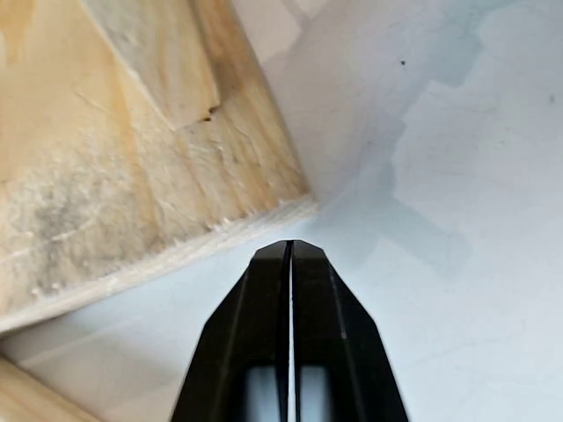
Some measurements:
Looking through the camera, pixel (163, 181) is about 0.08 metres away.
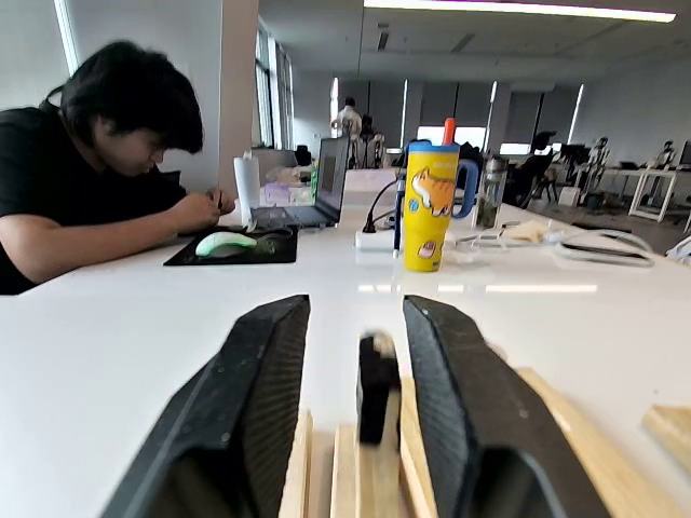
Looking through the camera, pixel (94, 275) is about 0.54 metres away.
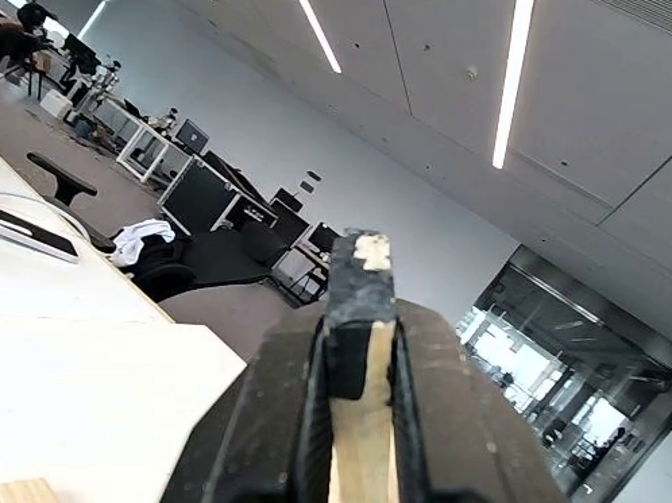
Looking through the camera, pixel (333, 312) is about 0.08 metres away.
